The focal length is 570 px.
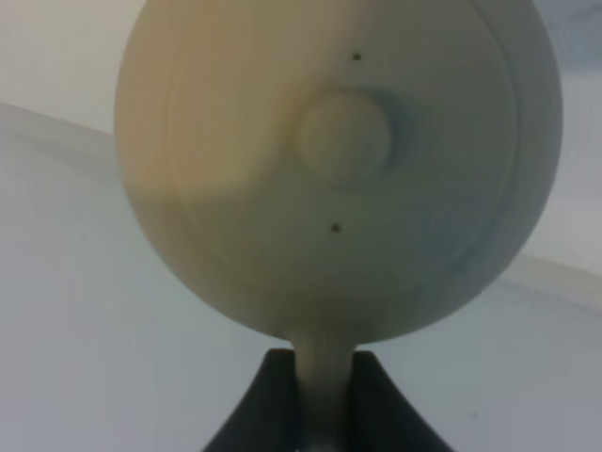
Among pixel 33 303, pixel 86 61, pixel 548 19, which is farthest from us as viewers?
pixel 33 303

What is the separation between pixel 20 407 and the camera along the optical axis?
42.2cm

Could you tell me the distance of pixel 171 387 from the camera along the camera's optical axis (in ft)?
1.374

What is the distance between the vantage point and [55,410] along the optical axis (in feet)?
1.379

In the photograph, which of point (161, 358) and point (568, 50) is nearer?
point (568, 50)

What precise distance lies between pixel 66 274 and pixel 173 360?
109 millimetres

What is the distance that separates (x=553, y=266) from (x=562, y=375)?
0.073 metres

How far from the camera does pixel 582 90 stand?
9.43 inches

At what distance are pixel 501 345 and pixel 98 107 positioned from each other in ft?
1.070

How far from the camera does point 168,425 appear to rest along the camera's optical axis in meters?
0.413

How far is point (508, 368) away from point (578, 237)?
104 mm

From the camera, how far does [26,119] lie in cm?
46.9

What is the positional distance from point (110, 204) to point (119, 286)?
67 millimetres

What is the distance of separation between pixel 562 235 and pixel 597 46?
6.27 inches

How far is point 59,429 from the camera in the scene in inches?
16.42

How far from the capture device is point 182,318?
429 millimetres

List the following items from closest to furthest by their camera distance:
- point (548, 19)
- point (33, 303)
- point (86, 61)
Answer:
point (548, 19)
point (86, 61)
point (33, 303)

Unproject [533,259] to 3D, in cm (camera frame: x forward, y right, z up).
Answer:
(38.3, 15.5, -2.4)

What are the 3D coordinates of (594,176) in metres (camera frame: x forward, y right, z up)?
(0.288, 0.147, 0.023)

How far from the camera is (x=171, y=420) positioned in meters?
0.414

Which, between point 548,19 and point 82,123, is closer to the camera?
point 548,19

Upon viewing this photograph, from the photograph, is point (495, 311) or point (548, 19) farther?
point (495, 311)

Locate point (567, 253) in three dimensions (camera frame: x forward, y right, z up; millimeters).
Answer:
(366, 170, -19)
